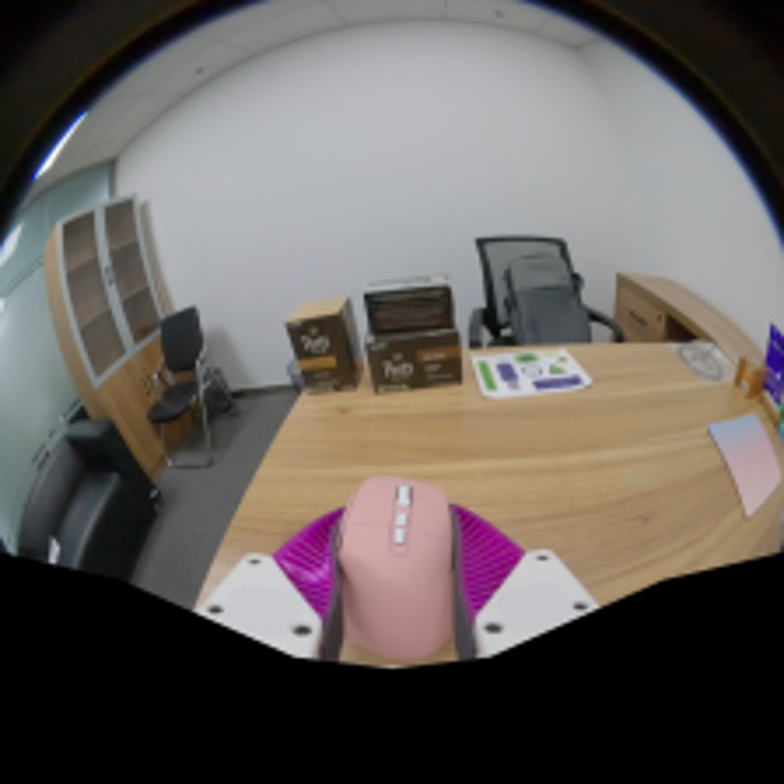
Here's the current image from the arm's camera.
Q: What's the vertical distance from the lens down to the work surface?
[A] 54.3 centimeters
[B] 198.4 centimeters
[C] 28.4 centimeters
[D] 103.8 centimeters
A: C
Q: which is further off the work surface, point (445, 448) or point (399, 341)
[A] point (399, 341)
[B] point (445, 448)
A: A
